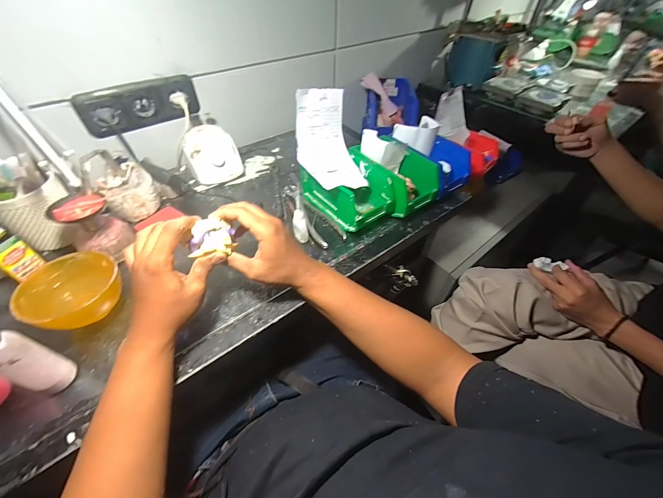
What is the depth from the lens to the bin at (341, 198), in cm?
55.7
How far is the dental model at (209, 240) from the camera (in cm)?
37.4
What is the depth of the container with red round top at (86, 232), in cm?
43.8
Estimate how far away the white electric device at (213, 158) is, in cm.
63.1
